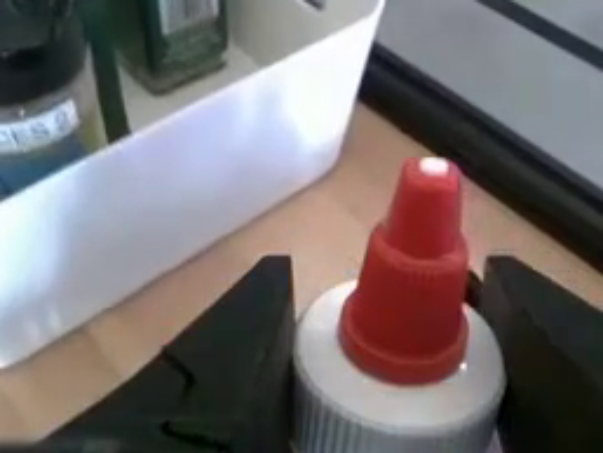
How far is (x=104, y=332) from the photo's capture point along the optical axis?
273 millimetres

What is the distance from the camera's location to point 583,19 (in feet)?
5.965

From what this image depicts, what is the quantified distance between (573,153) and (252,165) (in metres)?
1.385

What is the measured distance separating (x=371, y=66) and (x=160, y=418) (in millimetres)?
294

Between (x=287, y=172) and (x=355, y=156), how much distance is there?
4.8 centimetres

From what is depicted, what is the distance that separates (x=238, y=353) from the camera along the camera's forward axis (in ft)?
0.249

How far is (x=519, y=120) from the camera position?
1.584 meters

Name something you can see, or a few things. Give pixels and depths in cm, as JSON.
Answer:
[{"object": "red-capped bottle", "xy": [383, 379], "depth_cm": 9.0}, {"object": "white bin", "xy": [45, 191], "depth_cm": 20.9}]

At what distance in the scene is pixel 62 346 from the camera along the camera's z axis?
10.55 inches

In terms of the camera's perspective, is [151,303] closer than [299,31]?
Yes

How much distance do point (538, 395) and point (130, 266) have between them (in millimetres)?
201

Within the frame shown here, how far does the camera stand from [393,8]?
5.955 ft

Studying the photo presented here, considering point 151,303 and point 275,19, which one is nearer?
point 151,303

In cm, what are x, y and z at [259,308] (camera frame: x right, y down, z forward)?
(-0.5, 0.9, 8.8)

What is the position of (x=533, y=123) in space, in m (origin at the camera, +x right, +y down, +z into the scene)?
(0.489, -0.218, 1.580)

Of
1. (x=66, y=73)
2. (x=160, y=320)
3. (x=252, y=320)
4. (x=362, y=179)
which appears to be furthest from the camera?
(x=362, y=179)

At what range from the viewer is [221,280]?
11.35 inches

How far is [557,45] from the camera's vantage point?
5.724 ft
